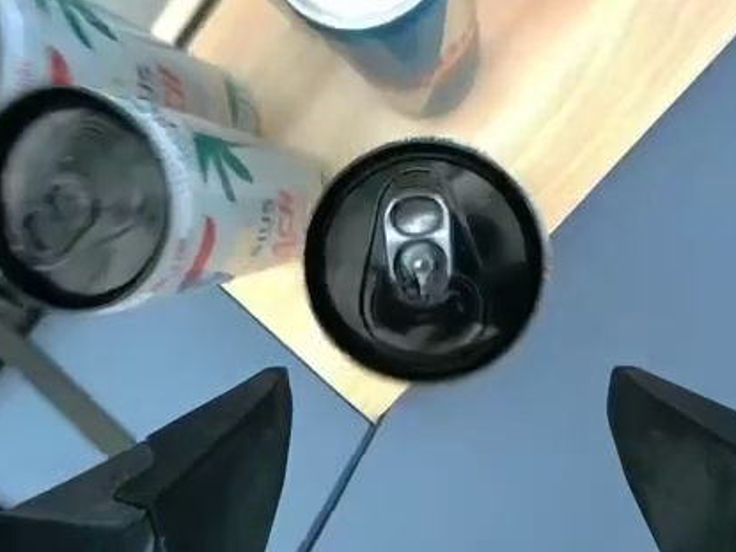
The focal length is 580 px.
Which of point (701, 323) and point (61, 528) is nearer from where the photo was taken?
point (61, 528)

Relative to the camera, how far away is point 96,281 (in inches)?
5.82

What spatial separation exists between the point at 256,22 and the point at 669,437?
0.889 ft

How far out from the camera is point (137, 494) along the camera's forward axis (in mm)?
61

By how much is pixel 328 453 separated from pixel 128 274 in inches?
9.09

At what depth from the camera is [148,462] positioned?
0.226 ft

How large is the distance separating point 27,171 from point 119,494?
11.6cm

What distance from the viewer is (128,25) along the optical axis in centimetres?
20.3

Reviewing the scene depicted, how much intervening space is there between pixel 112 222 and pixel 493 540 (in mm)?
290

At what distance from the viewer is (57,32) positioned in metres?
0.16

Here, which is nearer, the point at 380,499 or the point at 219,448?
the point at 219,448

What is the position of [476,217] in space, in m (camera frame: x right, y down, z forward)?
(0.027, -0.014, 0.140)

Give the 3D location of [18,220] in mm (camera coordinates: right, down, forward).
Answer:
(-87, -14, 148)

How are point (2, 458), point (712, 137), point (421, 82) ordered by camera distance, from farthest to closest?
1. point (2, 458)
2. point (712, 137)
3. point (421, 82)

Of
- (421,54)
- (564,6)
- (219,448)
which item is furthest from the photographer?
(564,6)

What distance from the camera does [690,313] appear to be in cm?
30.1

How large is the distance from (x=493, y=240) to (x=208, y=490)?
3.64 inches

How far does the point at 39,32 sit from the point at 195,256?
0.07m

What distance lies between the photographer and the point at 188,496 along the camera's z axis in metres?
0.07

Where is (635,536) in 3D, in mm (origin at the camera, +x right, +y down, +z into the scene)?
(156, 151, 319)

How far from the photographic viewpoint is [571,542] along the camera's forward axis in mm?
326

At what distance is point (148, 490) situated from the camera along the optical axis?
0.06 meters
